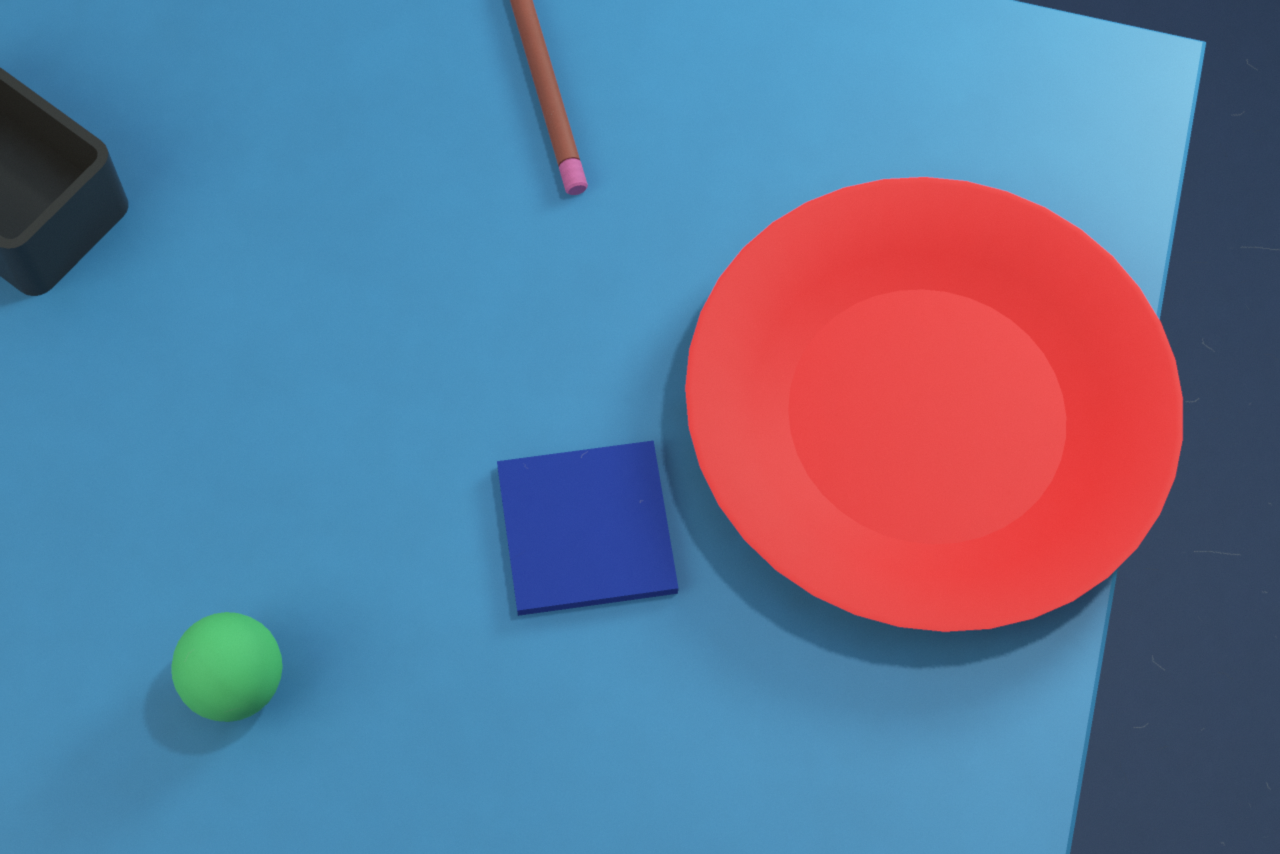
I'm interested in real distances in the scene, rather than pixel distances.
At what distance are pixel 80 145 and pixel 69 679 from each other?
0.756 ft

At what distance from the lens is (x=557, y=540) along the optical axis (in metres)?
0.879

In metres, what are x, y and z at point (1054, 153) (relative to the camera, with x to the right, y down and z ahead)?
(0.187, -0.124, 0.966)

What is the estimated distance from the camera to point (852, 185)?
957mm

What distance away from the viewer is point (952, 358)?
0.919m

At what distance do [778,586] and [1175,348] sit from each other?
0.934 m

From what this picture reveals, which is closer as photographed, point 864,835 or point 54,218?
point 864,835

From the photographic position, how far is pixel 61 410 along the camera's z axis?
35.66 inches

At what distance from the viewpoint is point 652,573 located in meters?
0.874

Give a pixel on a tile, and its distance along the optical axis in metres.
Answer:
(586,528), 0.882 metres

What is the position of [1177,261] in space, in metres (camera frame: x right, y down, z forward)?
(0.442, -0.136, 1.758)

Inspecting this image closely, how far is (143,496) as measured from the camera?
35.07 inches

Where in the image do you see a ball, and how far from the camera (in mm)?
(226, 667), 819 mm

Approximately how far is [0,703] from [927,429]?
0.396 metres

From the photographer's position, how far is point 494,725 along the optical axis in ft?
2.804

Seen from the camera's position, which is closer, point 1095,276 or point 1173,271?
point 1095,276

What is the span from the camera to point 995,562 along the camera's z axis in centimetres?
87.7

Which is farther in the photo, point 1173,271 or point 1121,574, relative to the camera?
point 1173,271

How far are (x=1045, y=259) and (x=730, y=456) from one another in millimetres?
167
